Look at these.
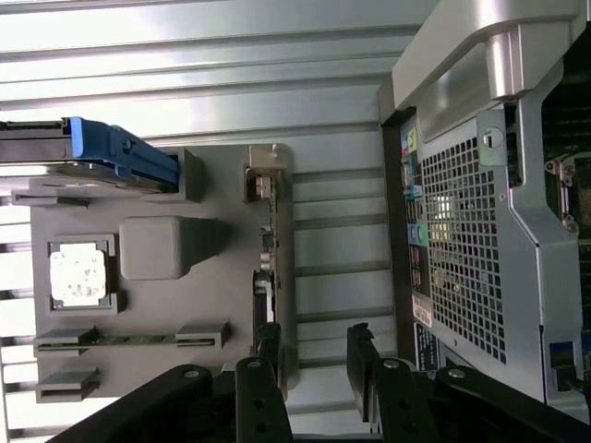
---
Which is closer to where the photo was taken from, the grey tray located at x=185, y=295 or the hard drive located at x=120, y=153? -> The hard drive.
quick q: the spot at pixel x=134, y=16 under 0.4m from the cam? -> Yep.
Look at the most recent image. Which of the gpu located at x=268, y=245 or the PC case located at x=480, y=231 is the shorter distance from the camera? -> The PC case.
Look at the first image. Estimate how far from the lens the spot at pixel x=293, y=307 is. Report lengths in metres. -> 0.305m.
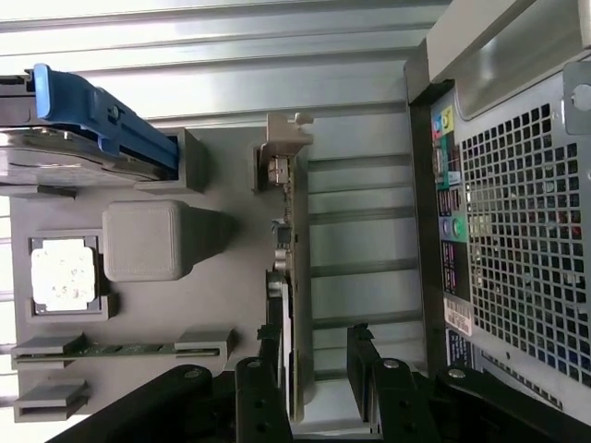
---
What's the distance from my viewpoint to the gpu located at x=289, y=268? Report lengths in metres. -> 0.191m.
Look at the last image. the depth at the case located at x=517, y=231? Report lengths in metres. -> 0.174m.
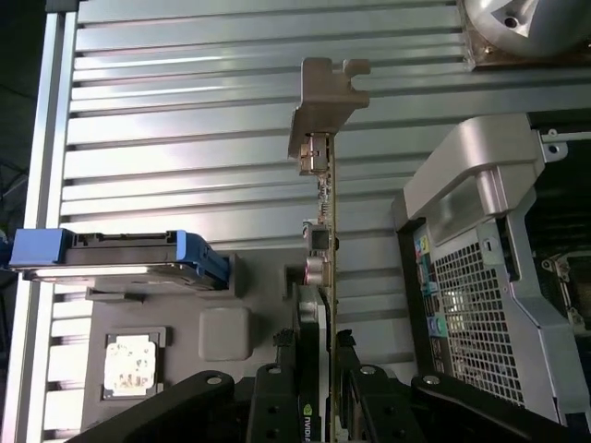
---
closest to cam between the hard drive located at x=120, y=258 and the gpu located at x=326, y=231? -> The gpu.
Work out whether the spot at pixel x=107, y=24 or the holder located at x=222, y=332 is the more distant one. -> The spot at pixel x=107, y=24.
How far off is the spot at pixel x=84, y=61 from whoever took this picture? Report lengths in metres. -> 0.423m.
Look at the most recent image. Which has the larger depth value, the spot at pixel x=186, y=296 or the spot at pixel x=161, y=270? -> The spot at pixel x=186, y=296.
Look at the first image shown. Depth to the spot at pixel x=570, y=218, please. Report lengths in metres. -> 0.291m.
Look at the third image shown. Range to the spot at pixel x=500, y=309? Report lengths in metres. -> 0.211m.
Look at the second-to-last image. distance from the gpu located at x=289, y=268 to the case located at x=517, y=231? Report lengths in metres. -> 0.113m.
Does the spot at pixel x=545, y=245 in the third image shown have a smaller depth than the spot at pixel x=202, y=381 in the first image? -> Nope.
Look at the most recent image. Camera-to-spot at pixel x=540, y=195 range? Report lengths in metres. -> 0.343m.
